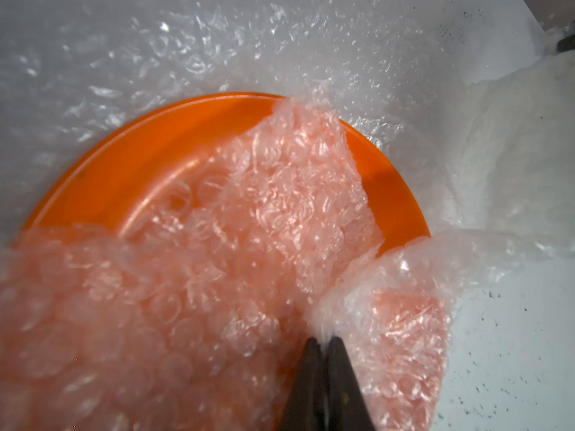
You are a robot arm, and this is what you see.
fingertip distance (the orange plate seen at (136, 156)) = 10.0 cm
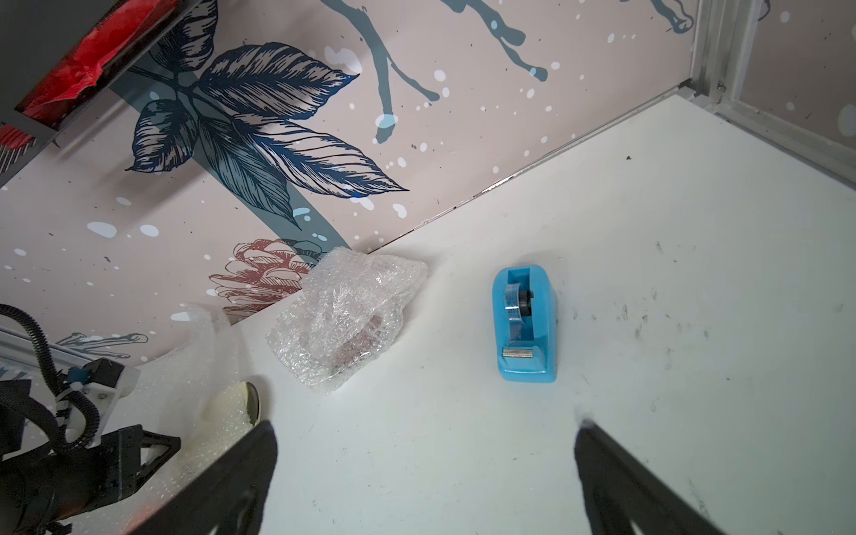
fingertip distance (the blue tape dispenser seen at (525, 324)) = 21.1 cm
